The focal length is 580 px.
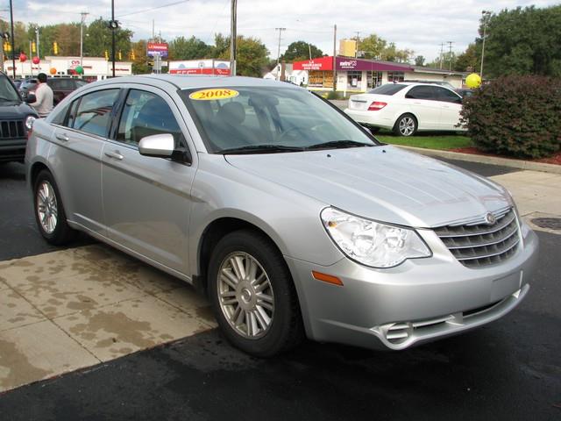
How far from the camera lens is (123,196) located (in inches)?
173

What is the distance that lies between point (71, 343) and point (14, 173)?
7577 millimetres

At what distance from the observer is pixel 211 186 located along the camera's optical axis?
11.9ft

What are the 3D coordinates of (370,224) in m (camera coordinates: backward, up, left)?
(-2.98, -0.07, -0.46)

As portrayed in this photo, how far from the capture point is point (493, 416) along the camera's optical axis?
2959 mm

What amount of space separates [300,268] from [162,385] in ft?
3.29

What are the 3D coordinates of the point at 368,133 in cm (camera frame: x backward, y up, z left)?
(-493, 65, -75)

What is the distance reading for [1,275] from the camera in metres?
4.86

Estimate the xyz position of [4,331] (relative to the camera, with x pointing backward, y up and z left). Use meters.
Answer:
(-3.78, -0.79, 1.80)

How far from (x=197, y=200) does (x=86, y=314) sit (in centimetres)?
123

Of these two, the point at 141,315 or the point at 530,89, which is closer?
the point at 141,315

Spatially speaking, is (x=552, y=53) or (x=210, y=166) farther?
(x=552, y=53)

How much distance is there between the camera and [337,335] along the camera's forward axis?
3.04 m

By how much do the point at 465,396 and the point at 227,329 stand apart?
145 cm

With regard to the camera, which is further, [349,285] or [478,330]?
[478,330]

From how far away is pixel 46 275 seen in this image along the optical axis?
4.87m

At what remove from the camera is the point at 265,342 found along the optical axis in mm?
3381

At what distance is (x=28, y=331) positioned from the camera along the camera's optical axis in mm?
3791

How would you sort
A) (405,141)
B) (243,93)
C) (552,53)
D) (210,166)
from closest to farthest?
(210,166) → (243,93) → (405,141) → (552,53)

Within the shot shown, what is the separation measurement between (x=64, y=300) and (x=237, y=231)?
1710mm

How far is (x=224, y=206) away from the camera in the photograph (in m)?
3.46

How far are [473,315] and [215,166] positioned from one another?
177cm

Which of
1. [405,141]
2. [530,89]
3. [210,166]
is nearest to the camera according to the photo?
[210,166]
